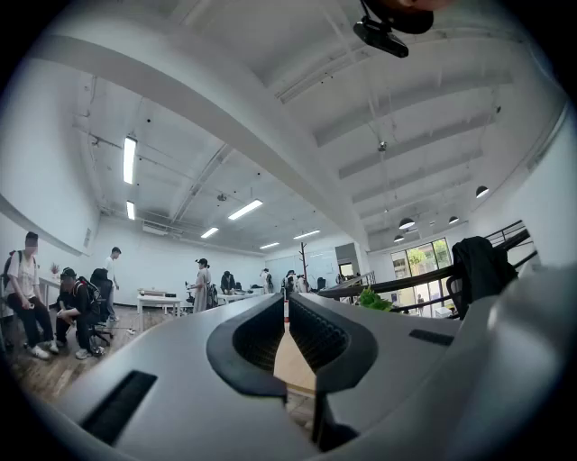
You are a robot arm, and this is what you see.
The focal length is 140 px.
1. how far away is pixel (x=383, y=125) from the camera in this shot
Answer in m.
About 2.10 metres
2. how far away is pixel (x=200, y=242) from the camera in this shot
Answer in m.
About 5.25 metres
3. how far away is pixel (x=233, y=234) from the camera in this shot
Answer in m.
About 6.57 metres
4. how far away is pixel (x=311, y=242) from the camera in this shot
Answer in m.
About 6.70 metres
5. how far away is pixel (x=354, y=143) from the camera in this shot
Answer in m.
About 2.63 metres
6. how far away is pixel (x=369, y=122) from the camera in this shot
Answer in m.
About 1.99 metres
